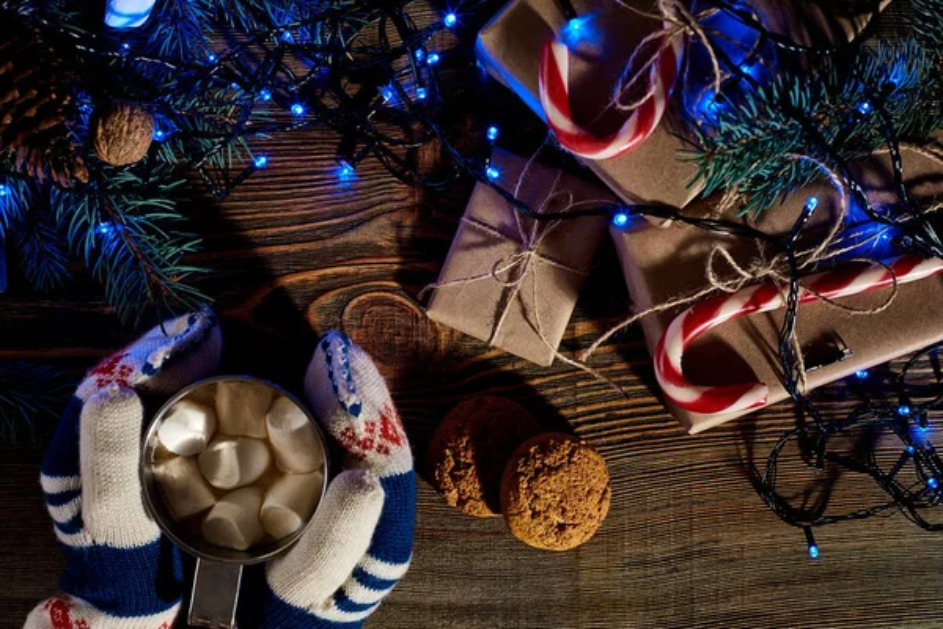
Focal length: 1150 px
the marshmallow at (293,437) z distance from camera: 59.9 centimeters.
nearer item, the surface at (935,384) vs the walnut at (123,132): The walnut at (123,132).
the candy cane at (629,128) observed depth: 55.7 centimeters.
camera depth of the surface at (579,526): 62.8 centimeters.
